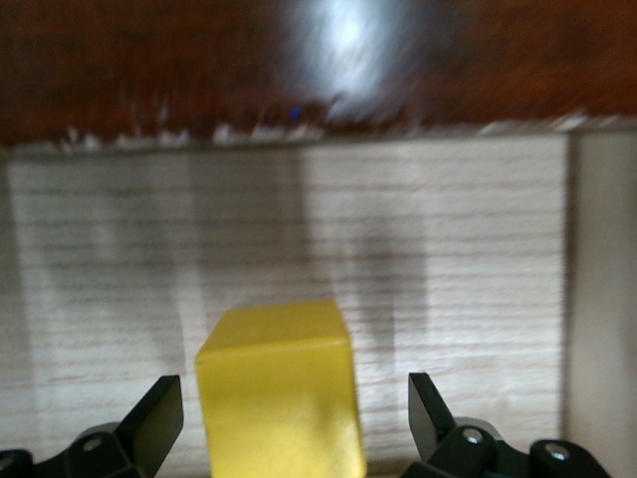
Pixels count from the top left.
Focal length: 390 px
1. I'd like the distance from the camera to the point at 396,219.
16.5 centimeters
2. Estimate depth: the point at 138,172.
15.6 centimeters
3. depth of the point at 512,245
16.9 centimeters
